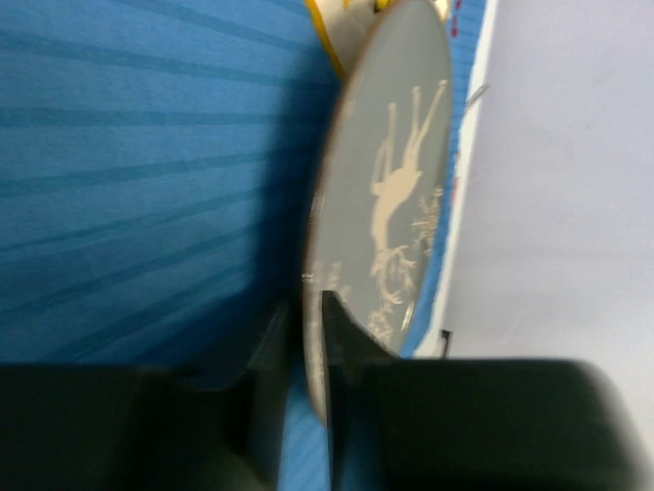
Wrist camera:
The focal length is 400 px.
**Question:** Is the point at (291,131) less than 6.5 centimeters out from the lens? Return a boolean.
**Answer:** False

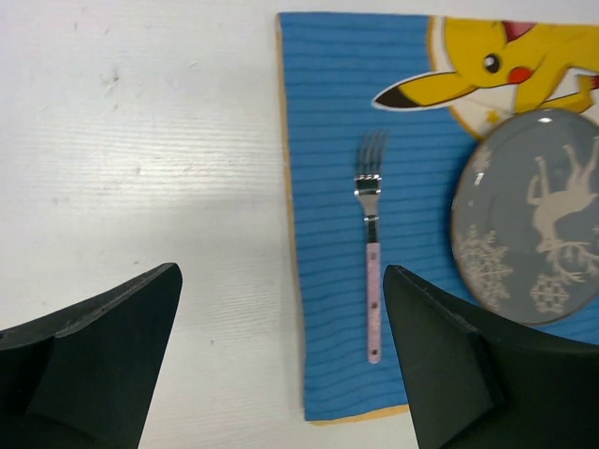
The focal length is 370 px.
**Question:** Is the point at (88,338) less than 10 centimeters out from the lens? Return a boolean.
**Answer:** True

